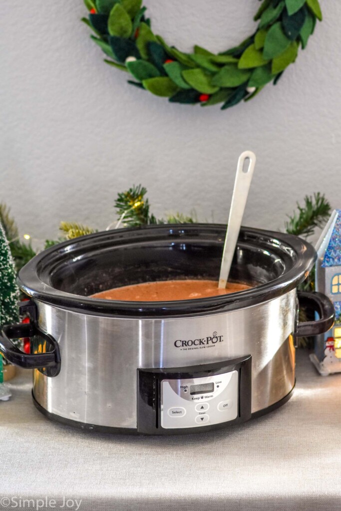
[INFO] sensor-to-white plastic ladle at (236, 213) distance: 1.13 m.
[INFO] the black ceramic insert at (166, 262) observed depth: 1.22 m.
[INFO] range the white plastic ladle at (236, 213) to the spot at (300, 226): 0.17 m.
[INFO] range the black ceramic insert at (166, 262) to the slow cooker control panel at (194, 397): 0.26 m.
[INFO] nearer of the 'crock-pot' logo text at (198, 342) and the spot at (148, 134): The 'crock-pot' logo text at (198, 342).
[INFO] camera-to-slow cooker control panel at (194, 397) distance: 1.00 m.
